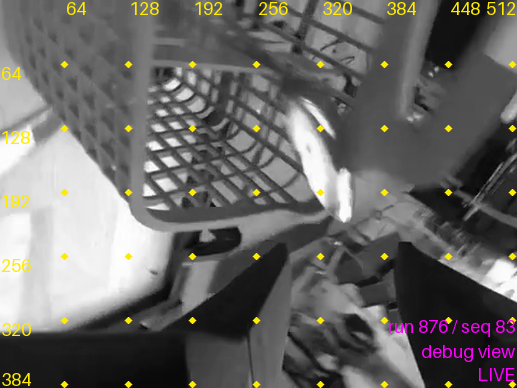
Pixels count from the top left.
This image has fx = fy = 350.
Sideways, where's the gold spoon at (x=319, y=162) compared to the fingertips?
4 mm left

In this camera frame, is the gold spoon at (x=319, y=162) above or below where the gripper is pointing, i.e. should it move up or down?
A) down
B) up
B)

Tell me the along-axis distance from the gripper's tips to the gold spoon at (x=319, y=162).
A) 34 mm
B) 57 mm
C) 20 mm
B)

